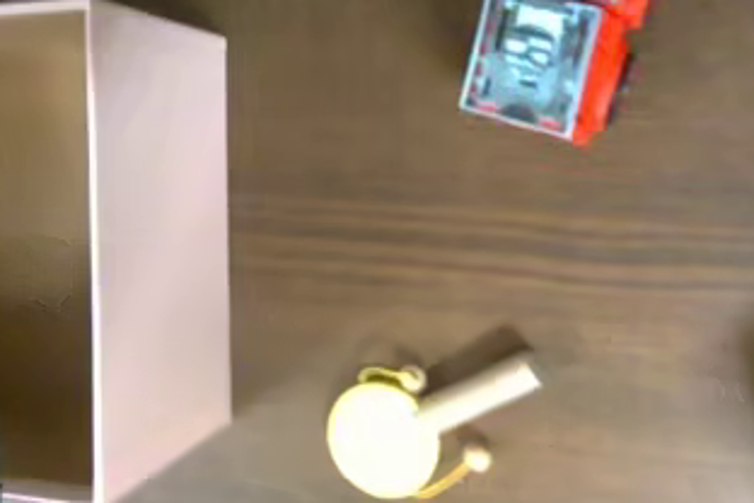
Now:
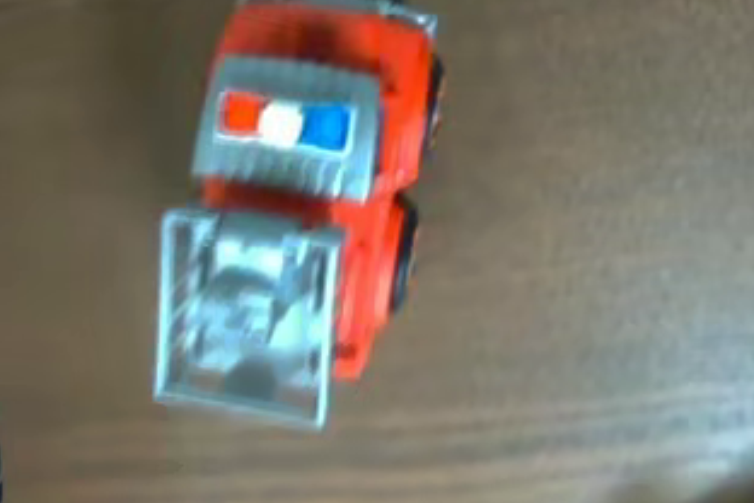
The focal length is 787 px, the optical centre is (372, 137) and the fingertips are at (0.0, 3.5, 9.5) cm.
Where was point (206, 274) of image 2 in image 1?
[504, 32]
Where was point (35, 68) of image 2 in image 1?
out of view
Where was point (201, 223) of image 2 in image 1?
out of view
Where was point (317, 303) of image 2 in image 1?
[574, 65]
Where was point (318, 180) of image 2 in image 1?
out of view
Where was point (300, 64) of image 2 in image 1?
out of view
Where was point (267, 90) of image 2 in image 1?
out of view
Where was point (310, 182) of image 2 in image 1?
out of view
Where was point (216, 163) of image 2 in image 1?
out of view
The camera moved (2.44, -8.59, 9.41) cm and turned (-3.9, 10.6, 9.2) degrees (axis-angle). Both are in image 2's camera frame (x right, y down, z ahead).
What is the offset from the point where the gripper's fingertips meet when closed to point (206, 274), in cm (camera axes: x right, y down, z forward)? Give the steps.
Same point in image 1: (504, 32)
Lens distortion: small
With the camera's turn undone = (504, 32) rotated by (3.9, -10.6, -9.2) degrees = (336, -30)
Shift in y = -30 - 274 = -304 px
Pixels from centre = -30 - 137 = -167 px
Depth = (focal length · move down - pixels from centre · move ahead) / shift = (787 · (-8.59) - (-167) · 9.41) / (-304) = (-6760.33 - (-1571.47)) / (-304) = -5188.86 / (-304) = 17.1 cm
Right of the camera = (x - centre x) · depth / focal length = (206 - 372) · 17.1 / 787 = -3.6 cm
Down from the camera = (y - centre y) · depth / focal length = (274 - 137) · 17.1 / 787 = 3.0 cm
From the fingertips = (right, down, depth) - fingertips = (-3.6, 3.0, 17.1) - (0.0, 3.5, 9.5) = (-3.6, -0.5, 7.6) cm
Between the fingers? no
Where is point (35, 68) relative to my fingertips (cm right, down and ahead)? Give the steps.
Same point in image 1: out of view, so can't triangulate
Depth ≈ 25.1 cm
Right of the camera = (x - centre x) · depth / focal length = (35 - 372) · 25.1 / 787 = -10.7 cm
Down from the camera = (y - centre y) · depth / focal length = (68 - 137) · 25.1 / 787 = -2.2 cm
From the fingertips = (right, down, depth) - fingertips = (-10.7, -2.2, 25.1) - (0.0, 3.5, 9.5) = (-10.7, -5.7, 15.6) cm
Between the fingers? no
